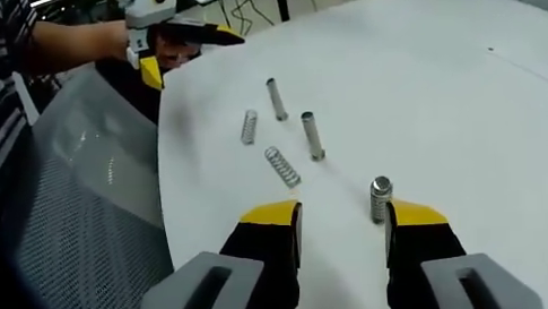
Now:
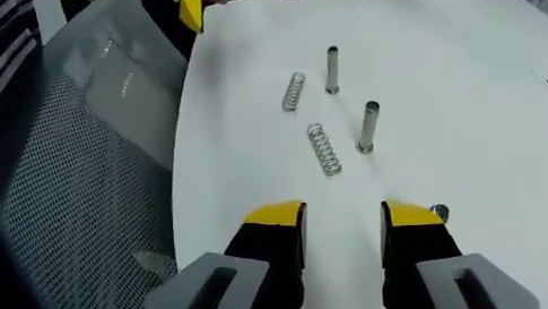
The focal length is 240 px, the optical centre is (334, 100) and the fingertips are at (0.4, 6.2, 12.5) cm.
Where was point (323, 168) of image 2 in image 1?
[286, 182]
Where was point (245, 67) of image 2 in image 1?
[209, 119]
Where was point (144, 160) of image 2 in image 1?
[138, 225]
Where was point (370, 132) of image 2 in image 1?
[316, 141]
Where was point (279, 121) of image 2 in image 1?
[242, 154]
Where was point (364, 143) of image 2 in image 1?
[315, 152]
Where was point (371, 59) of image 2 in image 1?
[313, 82]
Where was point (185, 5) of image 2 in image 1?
[146, 69]
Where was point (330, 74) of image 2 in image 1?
[275, 103]
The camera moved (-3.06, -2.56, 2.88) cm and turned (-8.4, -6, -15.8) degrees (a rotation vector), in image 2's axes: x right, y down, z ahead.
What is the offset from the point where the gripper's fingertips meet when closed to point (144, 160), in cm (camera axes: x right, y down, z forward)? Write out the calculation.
Match in image 1: (138, 225)
Lens distortion: too large to triangulate
Estimated depth ≈ 19.2 cm
Right of the camera ≈ -20.5 cm
Down from the camera ≈ 6.4 cm
From the fingertips = (right, down, depth) - fingertips = (-20.5, 6.4, 19.2) - (0.4, 6.2, 12.5) = (-20.9, 0.2, 6.7) cm
Would closing now pinch that exact spot? no
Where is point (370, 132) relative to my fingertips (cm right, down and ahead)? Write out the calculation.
Match in image 1: (316, 141)
Lens distortion: small
Without the rotation = (316, 141) rotated by (8.4, 6, 15.8) degrees = (335, 103)
Disparity in x = 335 - 370 = -35 px
Pixels from centre = 335 - 334 = 1 px
Depth = (focal length · move right - pixels from centre · move ahead) / disparity = (240 · (-3.06) - 1 · 2.88) / (-35) = (-734.4 - 2.88) / (-35) = -737.28 / (-35) = 21.1 cm
Right of the camera = (x - centre x) · depth / focal length = (370 - 334) · 21.1 / 240 = 3.2 cm
Down from the camera = (y - centre y) · depth / focal length = (132 - 100) · 21.1 / 240 = 2.8 cm
From the fingertips = (right, down, depth) - fingertips = (3.2, 2.8, 21.1) - (0.4, 6.2, 12.5) = (2.8, -3.4, 8.6) cm
Would closing now pinch that exact spot? no
